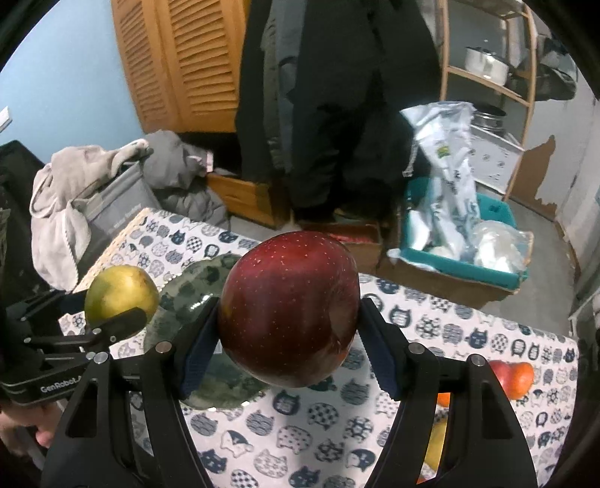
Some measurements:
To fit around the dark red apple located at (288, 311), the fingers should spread 6.3 cm.
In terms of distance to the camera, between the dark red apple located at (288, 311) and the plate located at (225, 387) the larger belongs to the plate.
